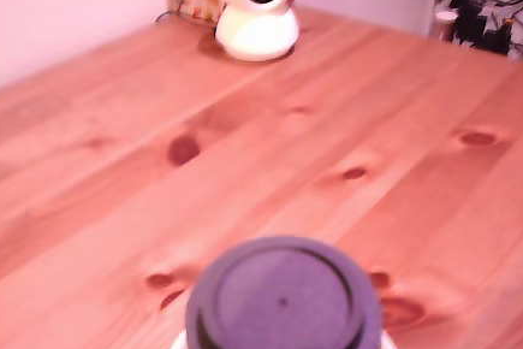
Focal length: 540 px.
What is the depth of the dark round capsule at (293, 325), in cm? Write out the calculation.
Real span ≈ 3.5 cm
Endpoints: (185, 325), (381, 325)
Apparent span = 381 − 185 = 196 px
Depth = focal length × real span / apparent span = 540 × 3.5 / 196 = 9.6 cm
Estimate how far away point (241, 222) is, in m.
0.364
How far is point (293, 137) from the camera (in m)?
0.440
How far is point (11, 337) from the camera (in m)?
0.299
